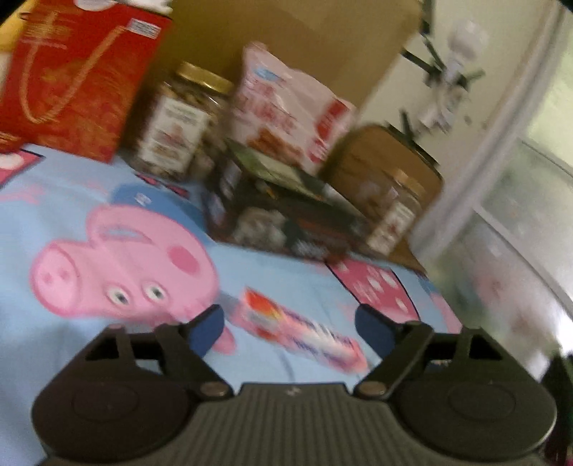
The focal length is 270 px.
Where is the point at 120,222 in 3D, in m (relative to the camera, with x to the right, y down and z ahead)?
(-0.158, -0.023, 0.206)

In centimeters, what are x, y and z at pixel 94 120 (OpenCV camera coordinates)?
(-23.8, -15.1, 22.5)

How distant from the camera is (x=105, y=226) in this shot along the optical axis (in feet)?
0.623

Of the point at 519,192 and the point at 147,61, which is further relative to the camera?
the point at 519,192

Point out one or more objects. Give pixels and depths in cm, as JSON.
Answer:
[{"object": "box", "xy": [304, 333], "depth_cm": 20.3}]

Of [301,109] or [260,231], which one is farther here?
[301,109]

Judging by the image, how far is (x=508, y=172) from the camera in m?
0.561

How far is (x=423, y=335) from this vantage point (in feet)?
0.280

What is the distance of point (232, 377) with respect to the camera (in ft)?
0.518

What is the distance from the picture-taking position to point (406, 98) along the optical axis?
0.480 meters

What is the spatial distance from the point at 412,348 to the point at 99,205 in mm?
267

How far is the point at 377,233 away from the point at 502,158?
20.34 inches

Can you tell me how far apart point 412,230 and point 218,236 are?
65.2cm

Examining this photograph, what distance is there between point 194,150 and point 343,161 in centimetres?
31.6

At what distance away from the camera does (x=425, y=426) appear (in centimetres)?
4.1

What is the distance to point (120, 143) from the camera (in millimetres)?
311

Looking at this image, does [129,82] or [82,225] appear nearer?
[82,225]

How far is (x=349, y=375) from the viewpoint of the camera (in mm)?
217
